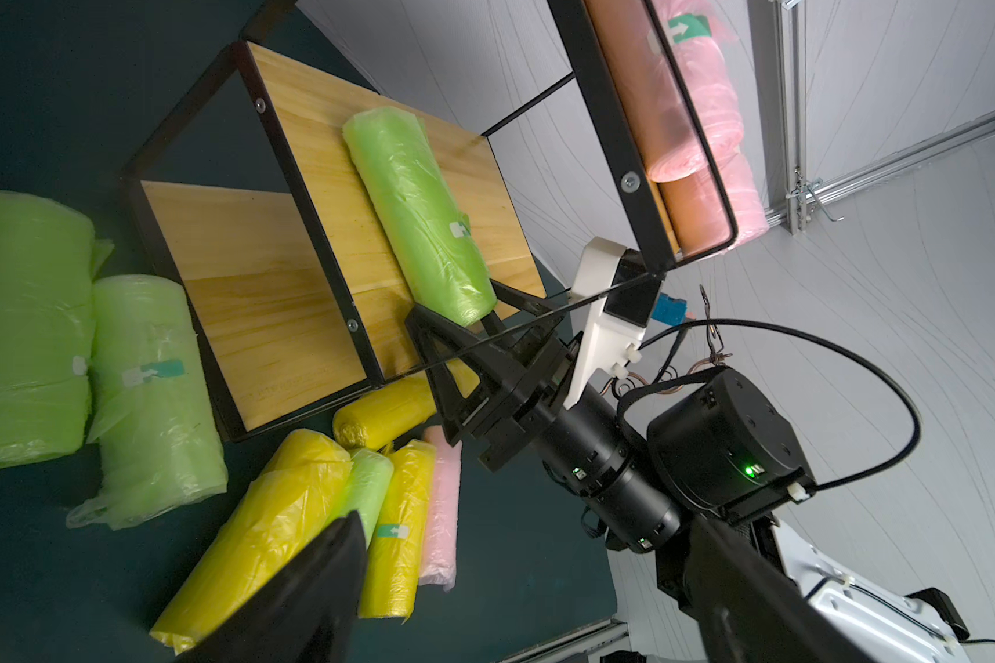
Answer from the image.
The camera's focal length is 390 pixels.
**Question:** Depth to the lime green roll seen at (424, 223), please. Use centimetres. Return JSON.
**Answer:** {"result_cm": 26.2}

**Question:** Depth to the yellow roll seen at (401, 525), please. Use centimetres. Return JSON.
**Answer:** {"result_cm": 35.8}

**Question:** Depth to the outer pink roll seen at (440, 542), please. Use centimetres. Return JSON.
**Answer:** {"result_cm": 38.8}

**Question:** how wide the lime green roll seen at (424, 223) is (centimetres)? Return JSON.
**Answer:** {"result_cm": 5.2}

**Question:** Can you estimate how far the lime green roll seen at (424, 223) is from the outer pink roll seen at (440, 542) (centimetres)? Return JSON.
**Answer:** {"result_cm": 29.7}

